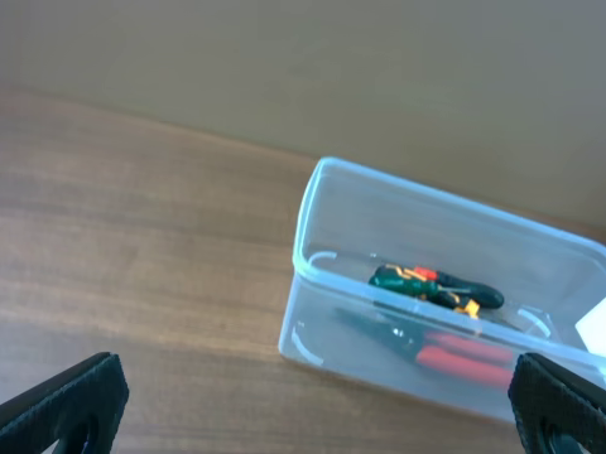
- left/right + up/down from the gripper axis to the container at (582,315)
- 265 millimeters to the right, then 190 millimeters down.
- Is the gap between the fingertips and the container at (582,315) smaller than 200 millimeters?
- No.
